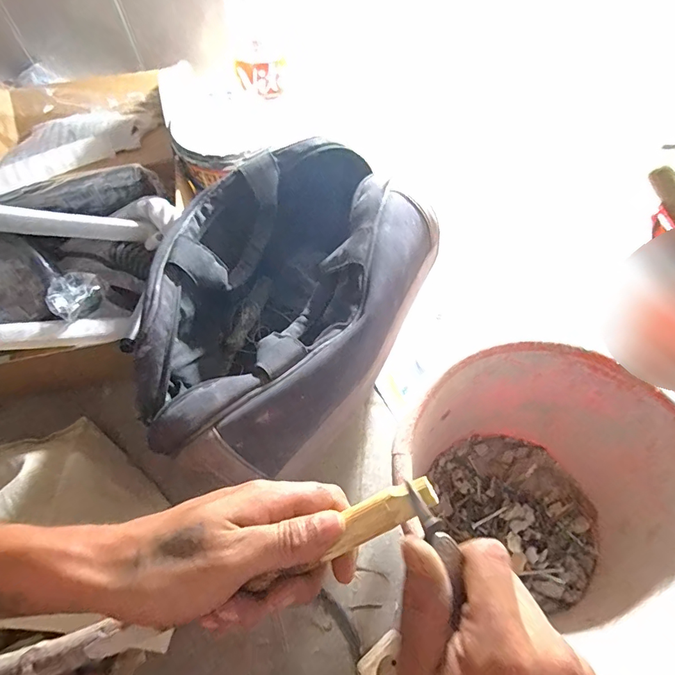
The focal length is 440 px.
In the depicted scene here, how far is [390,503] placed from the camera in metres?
0.220

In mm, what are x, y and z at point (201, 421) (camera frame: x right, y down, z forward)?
(-101, 62, 330)

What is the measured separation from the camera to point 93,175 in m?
0.665

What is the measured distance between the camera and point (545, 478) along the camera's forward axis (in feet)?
1.764

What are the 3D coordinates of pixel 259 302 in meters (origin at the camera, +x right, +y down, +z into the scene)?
(-0.103, -0.046, 0.588)

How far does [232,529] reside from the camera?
0.210 meters

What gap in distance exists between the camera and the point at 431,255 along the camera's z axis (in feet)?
1.582

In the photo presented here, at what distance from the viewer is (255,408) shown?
33.6cm

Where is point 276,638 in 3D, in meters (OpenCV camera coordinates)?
(-0.065, 0.322, 0.475)

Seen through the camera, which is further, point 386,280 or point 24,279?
point 24,279

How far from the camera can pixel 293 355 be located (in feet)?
1.182

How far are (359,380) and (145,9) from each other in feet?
3.220

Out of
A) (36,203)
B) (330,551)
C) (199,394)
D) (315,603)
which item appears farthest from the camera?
(36,203)

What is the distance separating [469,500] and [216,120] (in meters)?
0.662

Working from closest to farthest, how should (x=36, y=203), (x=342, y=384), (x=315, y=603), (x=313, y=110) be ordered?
(x=342, y=384), (x=315, y=603), (x=36, y=203), (x=313, y=110)

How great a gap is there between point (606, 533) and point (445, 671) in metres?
0.392

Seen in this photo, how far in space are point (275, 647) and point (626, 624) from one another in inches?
13.33

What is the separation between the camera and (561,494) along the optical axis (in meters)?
0.523

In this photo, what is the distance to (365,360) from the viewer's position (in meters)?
0.398

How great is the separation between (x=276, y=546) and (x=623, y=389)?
15.00 inches

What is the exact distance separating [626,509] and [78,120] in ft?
3.319

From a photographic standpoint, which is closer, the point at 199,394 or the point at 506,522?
the point at 199,394

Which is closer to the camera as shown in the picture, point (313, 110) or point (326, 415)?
point (326, 415)
